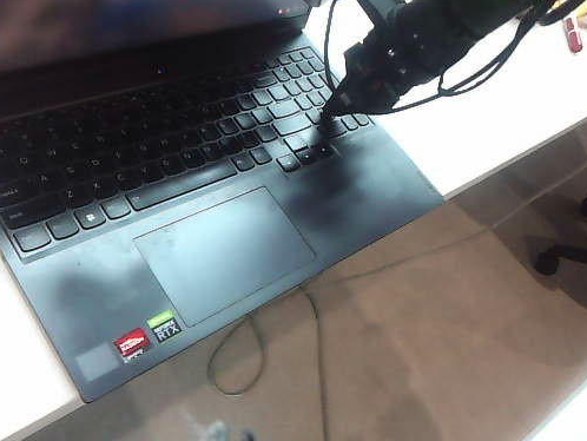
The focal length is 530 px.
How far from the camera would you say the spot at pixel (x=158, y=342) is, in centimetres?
about 34.1 centimetres

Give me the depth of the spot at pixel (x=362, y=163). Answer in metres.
about 0.499 metres

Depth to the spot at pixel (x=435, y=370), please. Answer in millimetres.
about 1312 millimetres

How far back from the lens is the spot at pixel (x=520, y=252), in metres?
about 1.648 metres

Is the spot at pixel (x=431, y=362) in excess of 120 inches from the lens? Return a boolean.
false

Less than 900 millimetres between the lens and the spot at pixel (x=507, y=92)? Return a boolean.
true

